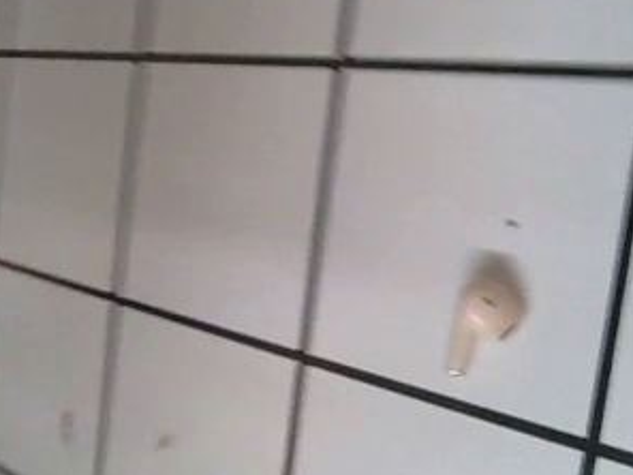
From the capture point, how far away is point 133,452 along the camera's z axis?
34.3cm

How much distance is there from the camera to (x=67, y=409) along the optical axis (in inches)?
14.56

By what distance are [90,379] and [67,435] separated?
0.105 feet

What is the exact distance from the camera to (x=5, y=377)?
398 mm

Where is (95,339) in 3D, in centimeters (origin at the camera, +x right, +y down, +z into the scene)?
(-9.5, 4.4, 35.7)

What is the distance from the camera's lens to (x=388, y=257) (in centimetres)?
27.1

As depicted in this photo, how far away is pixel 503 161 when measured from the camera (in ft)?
0.814

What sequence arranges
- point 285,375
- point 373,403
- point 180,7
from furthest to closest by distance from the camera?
point 180,7 → point 285,375 → point 373,403

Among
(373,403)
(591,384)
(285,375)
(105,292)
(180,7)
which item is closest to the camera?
(591,384)

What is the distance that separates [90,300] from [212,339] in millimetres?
73

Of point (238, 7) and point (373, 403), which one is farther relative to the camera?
point (238, 7)

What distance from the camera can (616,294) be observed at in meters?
0.229

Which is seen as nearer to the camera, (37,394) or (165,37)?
(165,37)

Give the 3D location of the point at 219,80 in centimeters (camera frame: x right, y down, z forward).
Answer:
(-3.7, -5.8, 31.4)

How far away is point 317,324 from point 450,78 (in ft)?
0.300

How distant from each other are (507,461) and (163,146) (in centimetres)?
17.6

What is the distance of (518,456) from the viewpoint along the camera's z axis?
245 mm

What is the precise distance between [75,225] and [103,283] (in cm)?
3.1

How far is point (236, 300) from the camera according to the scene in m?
0.309

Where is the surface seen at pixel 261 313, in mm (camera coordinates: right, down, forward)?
(-20, 27, 302)

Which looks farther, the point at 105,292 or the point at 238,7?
the point at 105,292

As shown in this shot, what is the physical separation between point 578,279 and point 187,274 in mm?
151

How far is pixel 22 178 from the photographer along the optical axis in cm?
38.9
